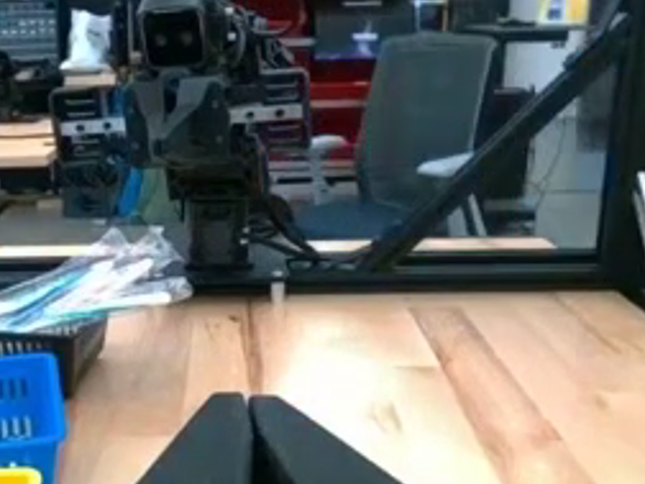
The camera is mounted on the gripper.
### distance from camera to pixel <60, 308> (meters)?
About 0.548 meters from the camera.

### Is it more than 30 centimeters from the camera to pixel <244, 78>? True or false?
True

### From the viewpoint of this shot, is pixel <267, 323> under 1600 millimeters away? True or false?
True

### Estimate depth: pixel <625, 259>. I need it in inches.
Its depth is about 31.3 inches.

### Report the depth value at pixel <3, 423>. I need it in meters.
Estimated at 0.472 meters.

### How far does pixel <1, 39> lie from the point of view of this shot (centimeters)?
About 328.7 centimeters from the camera.

